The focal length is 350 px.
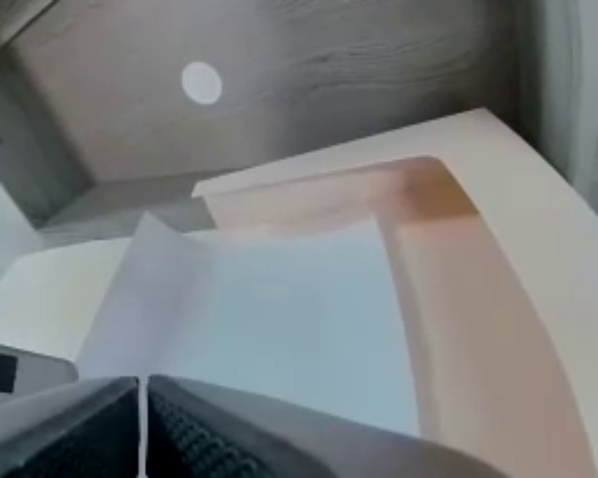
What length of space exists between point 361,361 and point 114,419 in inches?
6.21

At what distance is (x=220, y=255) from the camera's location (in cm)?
30.6

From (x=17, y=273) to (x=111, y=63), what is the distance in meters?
0.300

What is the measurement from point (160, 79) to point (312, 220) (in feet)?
0.785

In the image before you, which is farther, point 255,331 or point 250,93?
point 250,93

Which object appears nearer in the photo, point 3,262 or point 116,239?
point 116,239

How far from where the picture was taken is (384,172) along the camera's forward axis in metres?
0.280

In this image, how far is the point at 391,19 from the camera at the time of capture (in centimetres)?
27.5

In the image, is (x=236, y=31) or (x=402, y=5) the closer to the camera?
(x=402, y=5)

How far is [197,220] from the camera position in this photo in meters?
0.353

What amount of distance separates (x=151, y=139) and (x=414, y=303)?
1.198 ft

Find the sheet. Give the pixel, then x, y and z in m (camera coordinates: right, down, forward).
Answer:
(308, 315), at (0.007, 0.051, 0.245)

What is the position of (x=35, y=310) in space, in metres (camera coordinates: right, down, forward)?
(-0.254, 0.080, 0.278)

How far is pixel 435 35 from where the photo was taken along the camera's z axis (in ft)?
0.908

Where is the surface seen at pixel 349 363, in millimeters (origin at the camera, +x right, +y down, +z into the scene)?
(32, 72, 214)

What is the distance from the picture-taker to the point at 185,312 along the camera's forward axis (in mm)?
264

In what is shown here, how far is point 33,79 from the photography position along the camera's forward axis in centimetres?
38.4

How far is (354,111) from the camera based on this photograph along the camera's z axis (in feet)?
1.114
